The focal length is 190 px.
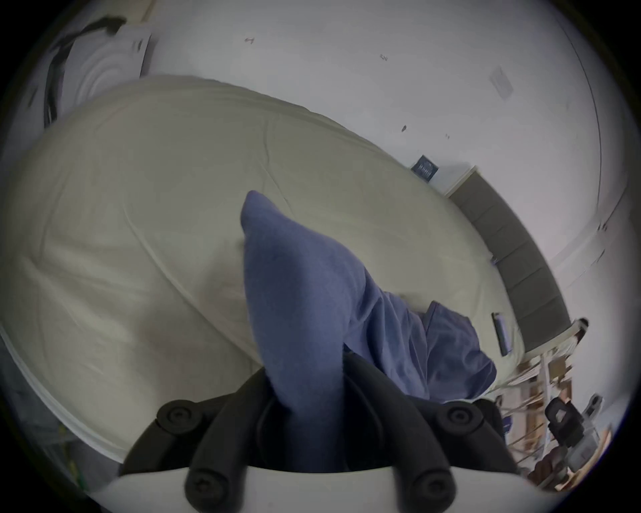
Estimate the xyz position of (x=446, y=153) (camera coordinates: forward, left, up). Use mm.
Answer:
(955, -837, 690)

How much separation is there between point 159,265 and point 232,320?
0.087 m

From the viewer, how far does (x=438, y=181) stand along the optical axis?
112.9cm

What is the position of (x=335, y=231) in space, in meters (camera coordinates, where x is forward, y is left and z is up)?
(0.272, -0.021, 0.037)

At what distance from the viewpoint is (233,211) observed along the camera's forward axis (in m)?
0.206

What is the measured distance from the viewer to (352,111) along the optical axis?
2.672 ft

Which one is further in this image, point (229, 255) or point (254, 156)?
point (254, 156)

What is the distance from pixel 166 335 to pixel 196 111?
1.609ft

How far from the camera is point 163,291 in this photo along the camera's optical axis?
0.125 m

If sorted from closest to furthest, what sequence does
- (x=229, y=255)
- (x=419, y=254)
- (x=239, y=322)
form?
(x=239, y=322) < (x=229, y=255) < (x=419, y=254)

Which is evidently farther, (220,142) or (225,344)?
(220,142)

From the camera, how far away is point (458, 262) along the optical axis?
482mm

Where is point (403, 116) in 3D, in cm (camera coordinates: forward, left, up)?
(81.2, -46.5, 79.5)

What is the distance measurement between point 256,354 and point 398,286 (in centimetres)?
22.2

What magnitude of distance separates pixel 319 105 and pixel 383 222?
2.815 feet

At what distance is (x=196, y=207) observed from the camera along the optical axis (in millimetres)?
184

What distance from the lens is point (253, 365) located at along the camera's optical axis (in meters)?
0.132

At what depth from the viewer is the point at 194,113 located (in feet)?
0.963

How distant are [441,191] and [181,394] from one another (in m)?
1.615

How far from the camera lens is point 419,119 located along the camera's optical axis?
809 mm

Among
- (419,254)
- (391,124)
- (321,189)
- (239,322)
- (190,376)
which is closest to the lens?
(190,376)

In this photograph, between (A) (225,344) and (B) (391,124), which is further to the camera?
(B) (391,124)

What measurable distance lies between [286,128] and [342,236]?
15.12 inches
